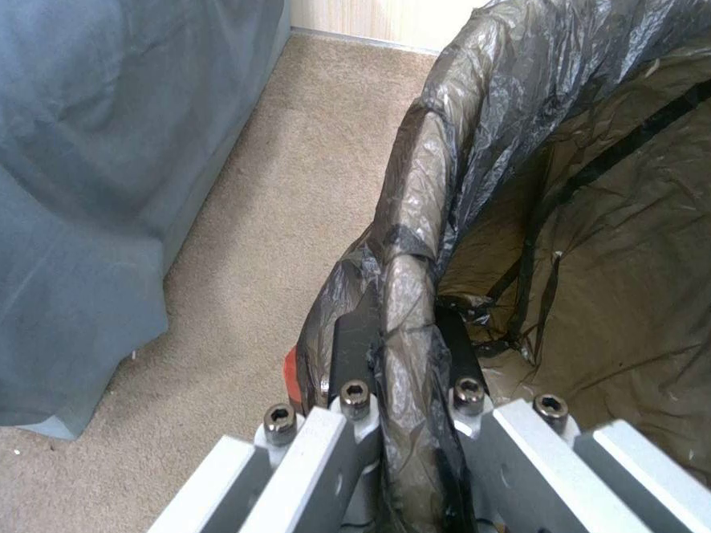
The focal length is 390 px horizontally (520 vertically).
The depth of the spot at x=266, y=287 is 0.570 metres.
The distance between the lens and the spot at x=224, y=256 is 0.597 metres.
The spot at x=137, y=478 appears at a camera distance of 0.436 metres.
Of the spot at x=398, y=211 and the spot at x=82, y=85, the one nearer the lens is the spot at x=398, y=211.
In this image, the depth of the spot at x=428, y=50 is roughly 0.914 metres.
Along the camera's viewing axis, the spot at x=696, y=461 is 0.222 metres out.
